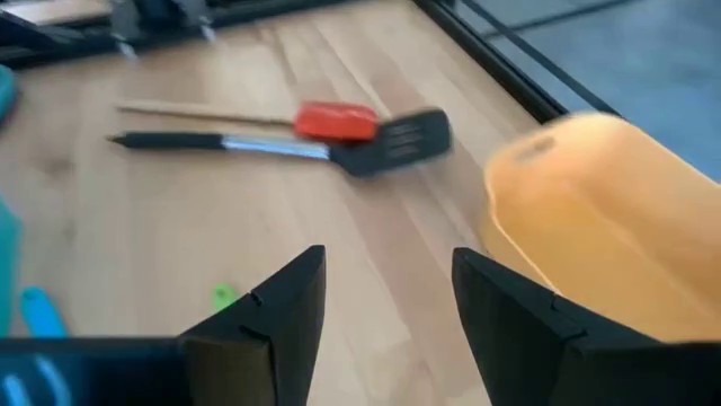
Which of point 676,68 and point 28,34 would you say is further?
point 676,68

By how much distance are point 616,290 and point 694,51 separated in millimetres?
2569

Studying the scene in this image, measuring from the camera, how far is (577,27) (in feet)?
7.148

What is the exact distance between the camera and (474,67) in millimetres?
468

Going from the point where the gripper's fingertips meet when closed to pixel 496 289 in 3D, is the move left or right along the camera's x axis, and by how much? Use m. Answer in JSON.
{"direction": "right", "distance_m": 0.019}

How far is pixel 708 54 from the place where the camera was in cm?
200.9

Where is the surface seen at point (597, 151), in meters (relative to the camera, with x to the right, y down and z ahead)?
(0.206, -0.043, 0.313)

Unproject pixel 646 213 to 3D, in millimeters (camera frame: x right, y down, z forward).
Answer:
(241, 11, 303)

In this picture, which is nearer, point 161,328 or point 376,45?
point 161,328

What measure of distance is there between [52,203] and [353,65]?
357 millimetres

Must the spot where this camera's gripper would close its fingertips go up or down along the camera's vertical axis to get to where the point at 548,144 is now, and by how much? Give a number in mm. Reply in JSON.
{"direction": "up", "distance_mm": 65}

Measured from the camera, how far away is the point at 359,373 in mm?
258

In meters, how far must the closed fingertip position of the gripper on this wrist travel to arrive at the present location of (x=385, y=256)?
0.205

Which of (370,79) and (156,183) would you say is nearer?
(156,183)

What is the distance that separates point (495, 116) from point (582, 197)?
0.431 feet

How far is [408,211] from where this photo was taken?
0.339 m

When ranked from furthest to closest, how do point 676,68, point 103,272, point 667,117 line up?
point 676,68
point 667,117
point 103,272

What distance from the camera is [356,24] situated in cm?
52.8

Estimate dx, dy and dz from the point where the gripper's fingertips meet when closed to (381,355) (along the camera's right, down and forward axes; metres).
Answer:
(0.006, 0.094, 0.156)

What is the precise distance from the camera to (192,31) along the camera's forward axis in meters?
0.493

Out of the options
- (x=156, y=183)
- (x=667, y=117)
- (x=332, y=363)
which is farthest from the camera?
(x=667, y=117)

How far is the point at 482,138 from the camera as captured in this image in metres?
0.394

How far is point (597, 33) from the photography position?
2144 mm

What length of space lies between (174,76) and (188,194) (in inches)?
7.76

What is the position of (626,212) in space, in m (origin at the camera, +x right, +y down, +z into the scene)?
(0.234, 0.010, 0.316)

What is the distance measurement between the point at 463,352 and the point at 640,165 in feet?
0.690

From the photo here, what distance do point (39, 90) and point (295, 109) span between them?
1.039 ft
